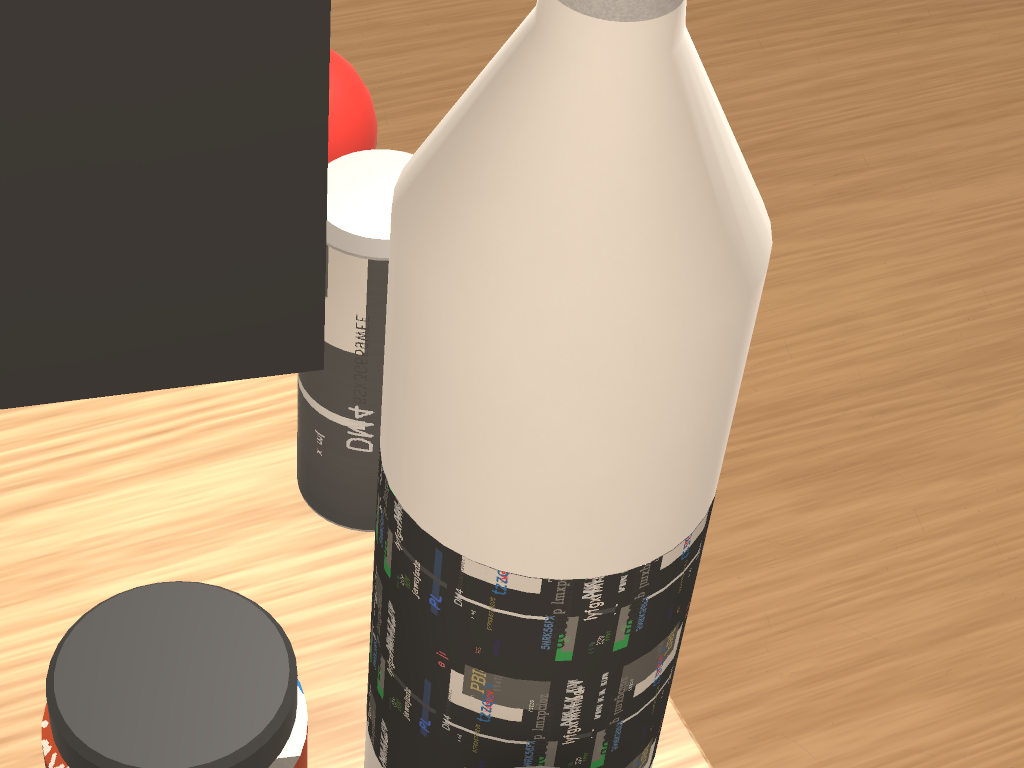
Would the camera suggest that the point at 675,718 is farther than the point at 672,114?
Yes

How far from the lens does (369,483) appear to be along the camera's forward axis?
0.65 m

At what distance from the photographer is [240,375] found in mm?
569

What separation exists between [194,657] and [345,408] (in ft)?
0.57

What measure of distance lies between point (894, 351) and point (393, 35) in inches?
24.82

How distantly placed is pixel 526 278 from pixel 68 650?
152 millimetres

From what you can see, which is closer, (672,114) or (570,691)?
(672,114)

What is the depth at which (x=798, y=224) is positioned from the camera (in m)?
1.78

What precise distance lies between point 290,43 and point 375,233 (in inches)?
3.94

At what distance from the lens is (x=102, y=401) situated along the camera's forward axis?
707 millimetres

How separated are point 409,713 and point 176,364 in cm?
12.5

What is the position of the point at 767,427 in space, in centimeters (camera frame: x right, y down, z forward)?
(21.3, 3.6, 158.6)

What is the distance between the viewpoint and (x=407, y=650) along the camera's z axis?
0.51 meters

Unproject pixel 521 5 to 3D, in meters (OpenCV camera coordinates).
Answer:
(0.010, -0.400, 2.011)

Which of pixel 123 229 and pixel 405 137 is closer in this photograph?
pixel 123 229

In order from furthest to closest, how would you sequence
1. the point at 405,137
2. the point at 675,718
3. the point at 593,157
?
1. the point at 405,137
2. the point at 675,718
3. the point at 593,157

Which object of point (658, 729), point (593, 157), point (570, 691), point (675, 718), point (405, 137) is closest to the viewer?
point (593, 157)

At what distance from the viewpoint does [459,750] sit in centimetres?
51.7

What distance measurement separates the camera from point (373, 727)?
0.55 m

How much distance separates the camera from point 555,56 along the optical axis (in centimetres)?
39.4

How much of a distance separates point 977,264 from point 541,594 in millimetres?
1375

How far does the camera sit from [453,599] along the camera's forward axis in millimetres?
476

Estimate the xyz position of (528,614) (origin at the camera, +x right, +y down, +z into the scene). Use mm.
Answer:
(4, 57, 470)
